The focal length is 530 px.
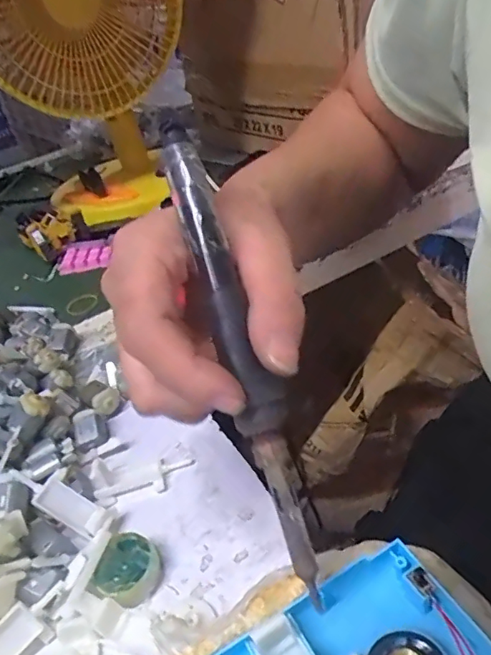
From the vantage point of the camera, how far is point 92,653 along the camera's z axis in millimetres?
238

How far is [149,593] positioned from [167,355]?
0.15 m

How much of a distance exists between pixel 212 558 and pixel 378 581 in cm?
9.4

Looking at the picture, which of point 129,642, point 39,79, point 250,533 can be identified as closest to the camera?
point 129,642

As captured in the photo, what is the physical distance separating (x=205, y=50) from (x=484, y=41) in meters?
0.56

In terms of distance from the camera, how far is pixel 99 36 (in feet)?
1.83

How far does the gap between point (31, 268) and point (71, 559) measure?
50.8 cm

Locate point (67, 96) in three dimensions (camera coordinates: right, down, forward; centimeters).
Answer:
(-18.1, -23.4, 55.7)

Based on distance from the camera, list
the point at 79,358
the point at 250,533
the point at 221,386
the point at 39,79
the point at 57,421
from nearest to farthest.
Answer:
the point at 221,386
the point at 250,533
the point at 57,421
the point at 79,358
the point at 39,79

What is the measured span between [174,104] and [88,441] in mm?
579

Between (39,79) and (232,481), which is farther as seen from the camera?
(39,79)

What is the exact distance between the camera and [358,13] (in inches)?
20.72

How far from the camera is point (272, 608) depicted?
20.3cm

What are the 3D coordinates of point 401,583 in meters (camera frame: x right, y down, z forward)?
(0.063, 0.103, 0.207)

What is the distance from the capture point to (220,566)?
0.26 m

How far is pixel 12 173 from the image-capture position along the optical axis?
84.6cm

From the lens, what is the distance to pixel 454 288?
0.79m

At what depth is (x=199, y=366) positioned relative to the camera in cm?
17.6

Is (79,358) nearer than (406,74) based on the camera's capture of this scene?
No

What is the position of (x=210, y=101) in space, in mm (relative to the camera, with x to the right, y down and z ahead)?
(-48, -304, 738)

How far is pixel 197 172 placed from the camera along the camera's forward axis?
21.0 centimetres

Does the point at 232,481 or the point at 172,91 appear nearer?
the point at 232,481

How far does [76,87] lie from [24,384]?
1.136 feet
